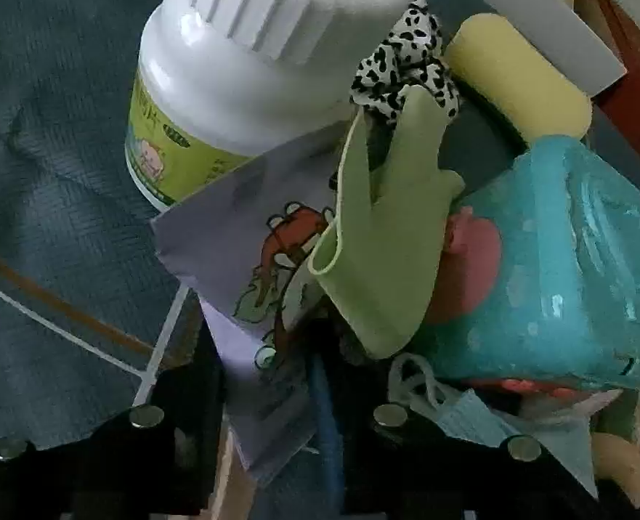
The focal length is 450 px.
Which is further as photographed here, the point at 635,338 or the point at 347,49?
the point at 635,338

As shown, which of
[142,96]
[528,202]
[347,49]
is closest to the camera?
[347,49]

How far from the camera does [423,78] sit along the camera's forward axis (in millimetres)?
189

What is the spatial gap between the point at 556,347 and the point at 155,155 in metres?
0.122

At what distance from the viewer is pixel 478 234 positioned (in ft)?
0.494

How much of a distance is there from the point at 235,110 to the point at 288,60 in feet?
0.061

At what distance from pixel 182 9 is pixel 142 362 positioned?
0.100 m

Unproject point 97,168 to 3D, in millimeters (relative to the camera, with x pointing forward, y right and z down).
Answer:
(135, -74, -30)

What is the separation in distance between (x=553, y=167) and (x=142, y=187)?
0.423ft

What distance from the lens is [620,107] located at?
17.73 inches

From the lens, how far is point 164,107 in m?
0.096

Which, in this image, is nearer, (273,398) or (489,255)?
(273,398)

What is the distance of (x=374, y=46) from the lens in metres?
0.084

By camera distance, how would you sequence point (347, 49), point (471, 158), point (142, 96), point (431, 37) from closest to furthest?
point (347, 49), point (142, 96), point (431, 37), point (471, 158)

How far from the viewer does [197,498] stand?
6.7cm

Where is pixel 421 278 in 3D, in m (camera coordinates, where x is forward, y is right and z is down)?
(0.128, 0.030, 0.006)

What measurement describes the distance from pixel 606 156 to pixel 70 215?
0.405 m

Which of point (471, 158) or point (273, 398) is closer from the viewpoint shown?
point (273, 398)

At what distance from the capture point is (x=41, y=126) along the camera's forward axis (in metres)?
0.127

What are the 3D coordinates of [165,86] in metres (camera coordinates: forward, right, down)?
(0.092, -0.035, -0.039)

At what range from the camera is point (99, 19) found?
0.146 m

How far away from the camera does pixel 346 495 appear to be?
71 mm

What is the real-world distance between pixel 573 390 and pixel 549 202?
0.254 ft
